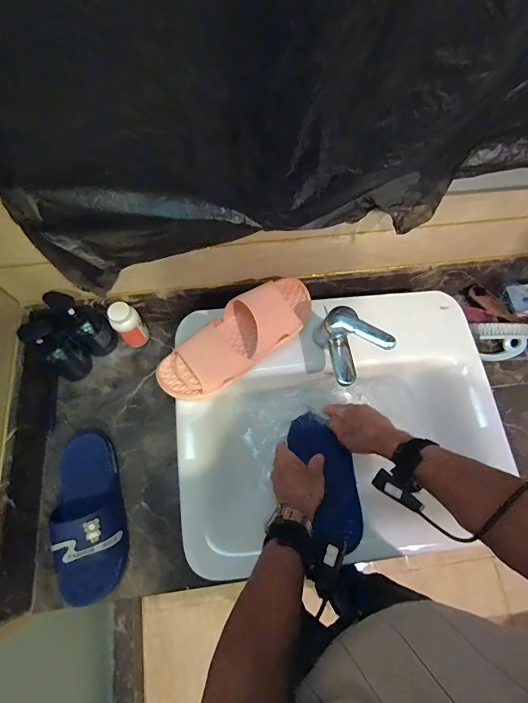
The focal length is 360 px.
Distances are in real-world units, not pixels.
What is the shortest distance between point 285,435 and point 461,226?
18.88 inches

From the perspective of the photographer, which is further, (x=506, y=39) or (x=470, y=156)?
(x=470, y=156)

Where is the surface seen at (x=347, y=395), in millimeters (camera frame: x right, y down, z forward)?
(167, 89, 725)

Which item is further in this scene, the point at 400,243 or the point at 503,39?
the point at 400,243

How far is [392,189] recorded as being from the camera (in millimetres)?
443

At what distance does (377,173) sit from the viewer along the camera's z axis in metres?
0.407

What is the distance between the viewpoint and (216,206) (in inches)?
17.27

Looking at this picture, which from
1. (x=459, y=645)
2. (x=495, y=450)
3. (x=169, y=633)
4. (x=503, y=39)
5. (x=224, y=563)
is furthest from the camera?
(x=169, y=633)

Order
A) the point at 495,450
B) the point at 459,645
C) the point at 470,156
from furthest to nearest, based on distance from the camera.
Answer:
1. the point at 495,450
2. the point at 470,156
3. the point at 459,645

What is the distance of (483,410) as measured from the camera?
63.9 centimetres

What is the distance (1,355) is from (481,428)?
821 mm

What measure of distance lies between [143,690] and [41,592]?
781 millimetres

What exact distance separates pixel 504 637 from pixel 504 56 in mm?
482

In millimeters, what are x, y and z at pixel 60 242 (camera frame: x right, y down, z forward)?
(-265, -142, 476)

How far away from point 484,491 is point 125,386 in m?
0.619

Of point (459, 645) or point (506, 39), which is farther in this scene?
point (506, 39)

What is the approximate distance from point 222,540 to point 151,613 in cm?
85.1

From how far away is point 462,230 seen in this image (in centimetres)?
64.6

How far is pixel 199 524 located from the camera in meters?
0.562

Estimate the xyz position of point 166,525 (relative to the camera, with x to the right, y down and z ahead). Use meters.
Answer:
(-0.173, 0.309, 0.636)

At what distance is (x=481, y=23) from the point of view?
0.298 m

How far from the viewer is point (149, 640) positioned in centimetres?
112.0

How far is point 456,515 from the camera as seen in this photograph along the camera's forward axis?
1.438 feet
